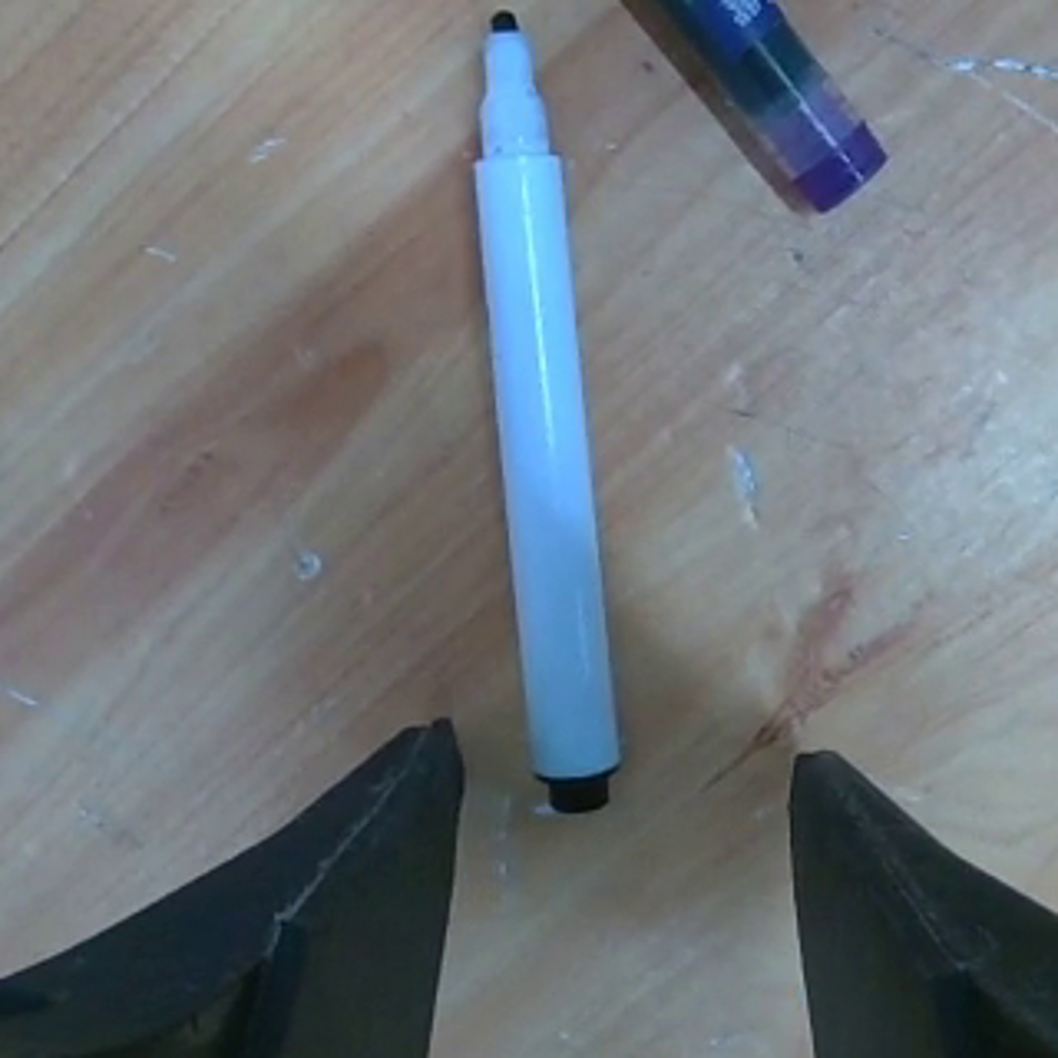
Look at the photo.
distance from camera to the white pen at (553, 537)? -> Approximately 0.142 meters.
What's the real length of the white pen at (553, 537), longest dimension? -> 0.086 meters end to end.
